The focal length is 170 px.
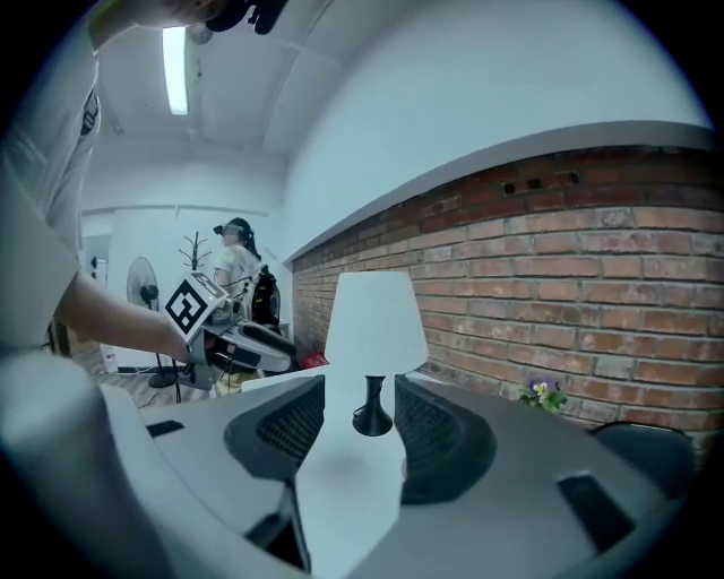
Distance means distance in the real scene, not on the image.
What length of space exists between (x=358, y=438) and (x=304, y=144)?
2.361 m

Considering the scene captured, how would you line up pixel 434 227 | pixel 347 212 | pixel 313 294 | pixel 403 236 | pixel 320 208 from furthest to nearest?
pixel 313 294
pixel 320 208
pixel 347 212
pixel 403 236
pixel 434 227

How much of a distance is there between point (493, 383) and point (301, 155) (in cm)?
238.1

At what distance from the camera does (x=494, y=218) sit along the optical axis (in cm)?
39.9

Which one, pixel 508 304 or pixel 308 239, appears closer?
pixel 508 304

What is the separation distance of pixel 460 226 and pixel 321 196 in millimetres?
903

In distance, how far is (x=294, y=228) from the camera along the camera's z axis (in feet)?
5.083

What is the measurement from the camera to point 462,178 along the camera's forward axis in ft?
1.514

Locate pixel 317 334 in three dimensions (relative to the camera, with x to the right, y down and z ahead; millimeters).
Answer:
(-391, 385, 1453)

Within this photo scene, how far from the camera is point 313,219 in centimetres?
113.2

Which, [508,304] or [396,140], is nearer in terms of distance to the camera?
[508,304]

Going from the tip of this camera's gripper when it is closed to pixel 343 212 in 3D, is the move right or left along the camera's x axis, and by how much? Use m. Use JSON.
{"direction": "left", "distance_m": 0.085}

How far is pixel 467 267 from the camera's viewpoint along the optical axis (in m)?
0.477

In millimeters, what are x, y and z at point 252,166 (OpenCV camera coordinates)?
(-1538, -1750, 1859)

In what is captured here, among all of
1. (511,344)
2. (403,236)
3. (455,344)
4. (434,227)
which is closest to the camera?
(511,344)

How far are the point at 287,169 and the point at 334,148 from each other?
1.778 metres

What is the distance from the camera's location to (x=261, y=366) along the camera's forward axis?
0.640 feet

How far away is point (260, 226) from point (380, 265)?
198.0cm

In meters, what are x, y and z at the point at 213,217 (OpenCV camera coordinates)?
(-1.847, -0.908, 1.635)

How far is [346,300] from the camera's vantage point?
1.011ft

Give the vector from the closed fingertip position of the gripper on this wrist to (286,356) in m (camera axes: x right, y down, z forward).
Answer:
(-0.094, 0.037, 0.106)

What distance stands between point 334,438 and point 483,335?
0.484 metres

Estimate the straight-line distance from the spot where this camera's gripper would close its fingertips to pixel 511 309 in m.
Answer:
0.489

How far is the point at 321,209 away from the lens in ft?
3.337

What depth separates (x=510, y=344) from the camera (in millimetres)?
367

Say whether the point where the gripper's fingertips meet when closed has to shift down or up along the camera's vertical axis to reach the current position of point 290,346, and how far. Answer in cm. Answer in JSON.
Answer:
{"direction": "down", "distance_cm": 3.8}

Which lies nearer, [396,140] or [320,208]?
[396,140]
